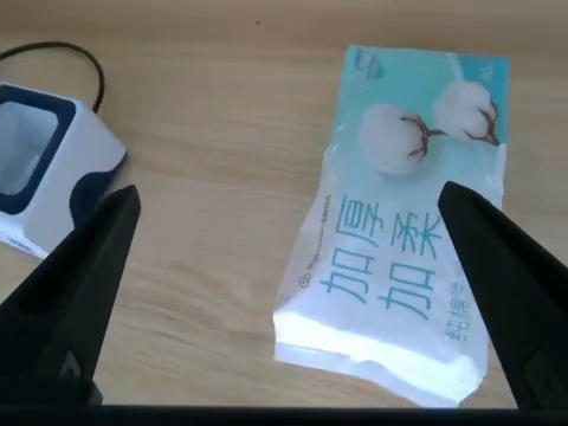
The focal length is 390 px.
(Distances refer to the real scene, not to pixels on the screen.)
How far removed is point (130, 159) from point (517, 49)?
343 millimetres

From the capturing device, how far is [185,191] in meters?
0.312

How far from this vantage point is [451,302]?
0.194m

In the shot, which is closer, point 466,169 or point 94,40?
point 466,169

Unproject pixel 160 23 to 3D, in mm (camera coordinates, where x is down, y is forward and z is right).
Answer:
(-202, 404, -132)

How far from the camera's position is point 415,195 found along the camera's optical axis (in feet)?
0.711

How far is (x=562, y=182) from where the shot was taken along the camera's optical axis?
283 mm

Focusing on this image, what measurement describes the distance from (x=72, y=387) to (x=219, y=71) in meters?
0.345

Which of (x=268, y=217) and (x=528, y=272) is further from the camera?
(x=268, y=217)

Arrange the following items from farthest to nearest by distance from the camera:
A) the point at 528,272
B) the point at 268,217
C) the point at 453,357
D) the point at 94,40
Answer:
the point at 94,40 > the point at 268,217 > the point at 453,357 > the point at 528,272

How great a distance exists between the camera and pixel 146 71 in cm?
37.7

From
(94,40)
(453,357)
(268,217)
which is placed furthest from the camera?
(94,40)

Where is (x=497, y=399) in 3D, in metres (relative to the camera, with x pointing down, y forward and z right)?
(0.107, 0.229, 0.122)

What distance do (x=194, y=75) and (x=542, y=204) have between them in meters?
0.305

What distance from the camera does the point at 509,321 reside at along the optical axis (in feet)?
0.295

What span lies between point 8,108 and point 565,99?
1.399 ft

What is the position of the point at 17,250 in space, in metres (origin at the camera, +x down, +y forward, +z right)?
(0.031, 0.305, -0.218)

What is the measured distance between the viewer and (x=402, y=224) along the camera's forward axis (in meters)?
0.211

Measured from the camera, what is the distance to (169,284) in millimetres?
279

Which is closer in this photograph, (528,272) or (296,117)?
(528,272)

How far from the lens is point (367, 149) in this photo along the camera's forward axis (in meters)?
0.231

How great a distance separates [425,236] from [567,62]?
0.239 meters

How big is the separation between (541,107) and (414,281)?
0.211 m
